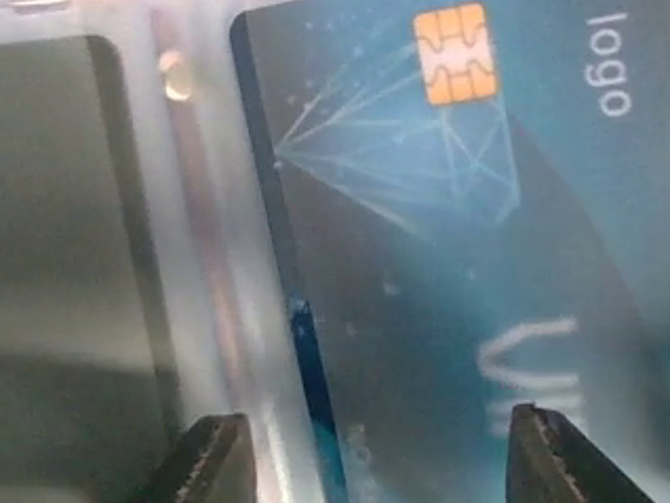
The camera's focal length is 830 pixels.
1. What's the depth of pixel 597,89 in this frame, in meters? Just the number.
0.089
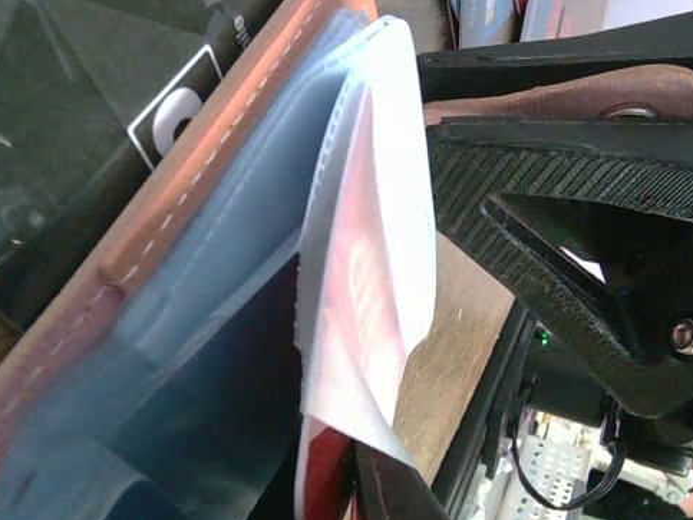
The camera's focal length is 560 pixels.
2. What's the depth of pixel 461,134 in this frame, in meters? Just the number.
0.089
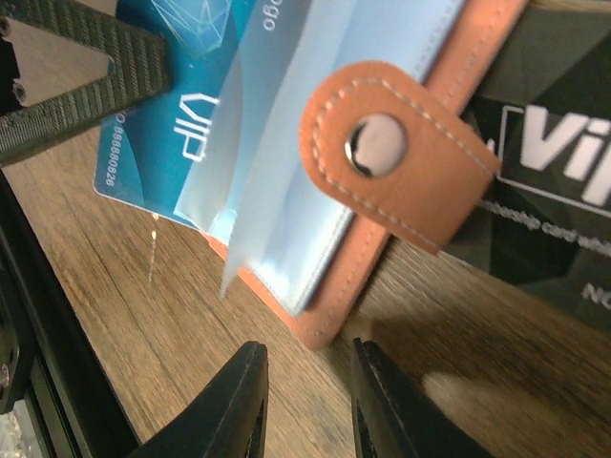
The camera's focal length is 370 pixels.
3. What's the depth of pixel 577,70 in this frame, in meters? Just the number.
0.071
